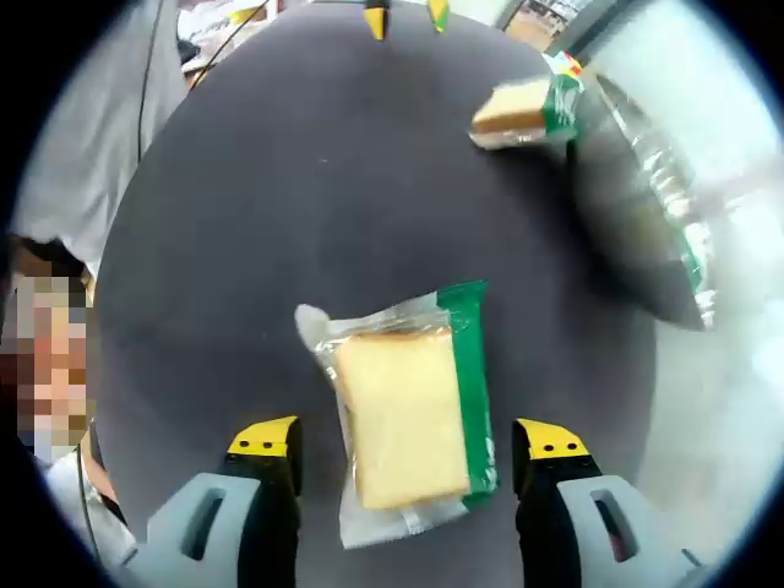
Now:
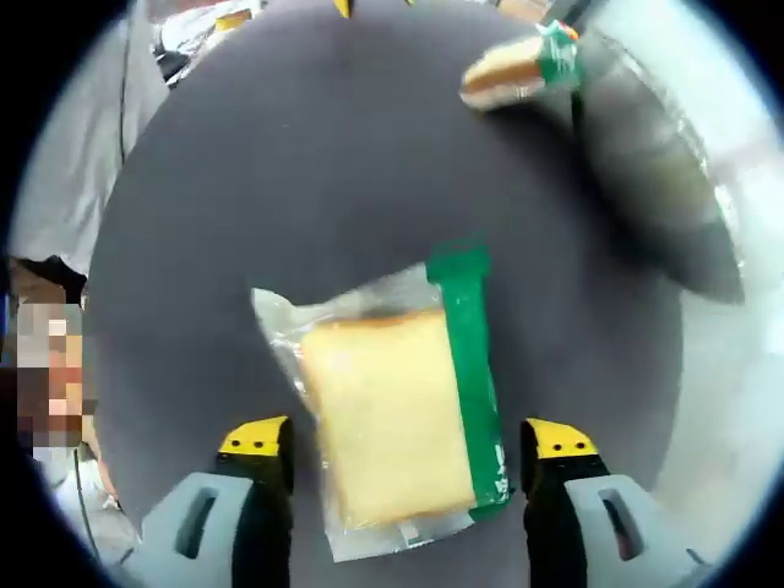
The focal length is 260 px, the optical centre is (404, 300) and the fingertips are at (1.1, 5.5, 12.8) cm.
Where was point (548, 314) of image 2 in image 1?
[532, 335]
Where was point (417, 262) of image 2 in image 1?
[431, 291]
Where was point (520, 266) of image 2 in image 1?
[510, 294]
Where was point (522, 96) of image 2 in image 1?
[525, 140]
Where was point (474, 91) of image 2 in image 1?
[482, 132]
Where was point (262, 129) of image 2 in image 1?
[285, 145]
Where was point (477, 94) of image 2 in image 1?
[484, 136]
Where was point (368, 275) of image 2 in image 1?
[384, 298]
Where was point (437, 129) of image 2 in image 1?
[448, 166]
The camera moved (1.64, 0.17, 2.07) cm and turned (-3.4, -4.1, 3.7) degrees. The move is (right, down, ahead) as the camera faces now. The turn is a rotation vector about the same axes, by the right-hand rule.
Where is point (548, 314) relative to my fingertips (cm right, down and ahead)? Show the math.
Match in image 1: (532, 335)
Lens distortion: too large to triangulate
Depth by eye: about 14.7 cm
Right of the camera: about 9.2 cm
Down from the camera: about 0.9 cm
From the fingertips = (right, down, depth) - fingertips = (9.2, 0.9, 14.7) - (1.1, 5.5, 12.8) = (8.1, -4.6, 1.9) cm
If I closed now, would that point be between the fingertips? no
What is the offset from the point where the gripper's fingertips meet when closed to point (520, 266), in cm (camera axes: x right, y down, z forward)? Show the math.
Match in image 1: (510, 294)
Lens distortion: too large to triangulate
Depth by eye: about 14.8 cm
Right of the camera: about 7.2 cm
Down from the camera: about -2.1 cm
From the fingertips = (right, down, depth) - fingertips = (7.2, -2.1, 14.8) - (1.1, 5.5, 12.8) = (6.1, -7.6, 2.0) cm
If I closed now, would that point be between the fingertips? no
